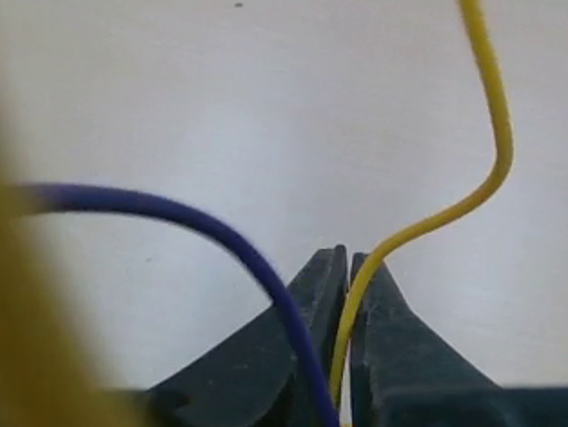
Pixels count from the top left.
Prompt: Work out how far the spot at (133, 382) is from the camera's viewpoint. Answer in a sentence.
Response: The camera is separated from the spot at (133, 382) by 21.2cm.

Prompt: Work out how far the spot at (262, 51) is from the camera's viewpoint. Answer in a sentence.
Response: The camera is separated from the spot at (262, 51) by 25.4cm.

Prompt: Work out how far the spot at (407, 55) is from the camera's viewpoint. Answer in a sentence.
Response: The camera is separated from the spot at (407, 55) by 26.0cm.

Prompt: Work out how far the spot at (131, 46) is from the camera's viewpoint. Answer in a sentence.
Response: The camera is separated from the spot at (131, 46) by 24.9cm.

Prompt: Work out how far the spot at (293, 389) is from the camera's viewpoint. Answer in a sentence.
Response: The camera is separated from the spot at (293, 389) by 8.0cm.

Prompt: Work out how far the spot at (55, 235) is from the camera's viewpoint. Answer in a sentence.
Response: The camera is separated from the spot at (55, 235) by 20.0cm.

